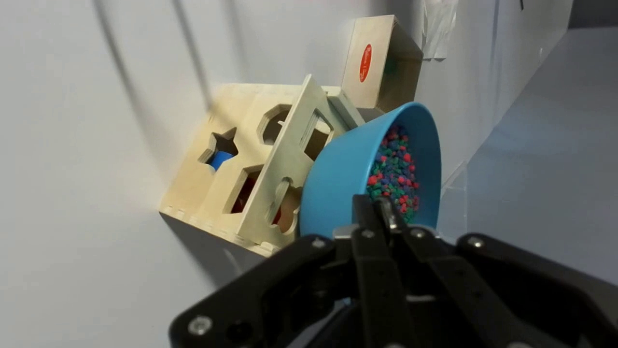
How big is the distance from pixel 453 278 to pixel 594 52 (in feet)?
9.984

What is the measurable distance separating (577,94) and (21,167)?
2079mm

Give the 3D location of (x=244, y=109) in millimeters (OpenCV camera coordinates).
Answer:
(-60, -60, 315)

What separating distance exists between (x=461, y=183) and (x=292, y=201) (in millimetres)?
939

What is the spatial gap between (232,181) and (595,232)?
3.038 feet

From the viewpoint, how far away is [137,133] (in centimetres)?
29.1

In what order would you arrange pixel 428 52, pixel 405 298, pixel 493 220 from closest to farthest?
pixel 405 298
pixel 428 52
pixel 493 220

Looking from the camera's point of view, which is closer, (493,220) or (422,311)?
(422,311)

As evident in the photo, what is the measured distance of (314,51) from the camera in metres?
0.453

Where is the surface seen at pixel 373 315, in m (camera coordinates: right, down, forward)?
(0.014, 0.031, 0.079)

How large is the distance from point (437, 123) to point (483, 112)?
0.459m

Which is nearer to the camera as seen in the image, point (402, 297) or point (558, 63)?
point (402, 297)

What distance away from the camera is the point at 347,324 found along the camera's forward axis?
3.44 inches

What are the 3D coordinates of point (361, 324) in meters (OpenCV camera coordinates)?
(0.011, 0.032, 0.078)

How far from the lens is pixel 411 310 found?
8.9 centimetres

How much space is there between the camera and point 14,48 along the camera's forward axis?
222 mm

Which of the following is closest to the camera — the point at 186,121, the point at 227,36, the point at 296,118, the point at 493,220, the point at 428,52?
the point at 296,118

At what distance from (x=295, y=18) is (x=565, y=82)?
2.014 metres

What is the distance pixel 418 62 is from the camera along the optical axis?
582 millimetres

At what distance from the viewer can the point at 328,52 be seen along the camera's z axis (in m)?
0.477

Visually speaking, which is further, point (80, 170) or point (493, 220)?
point (493, 220)

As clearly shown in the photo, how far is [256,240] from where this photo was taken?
24.0 cm

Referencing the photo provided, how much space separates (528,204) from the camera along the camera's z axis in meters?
0.964
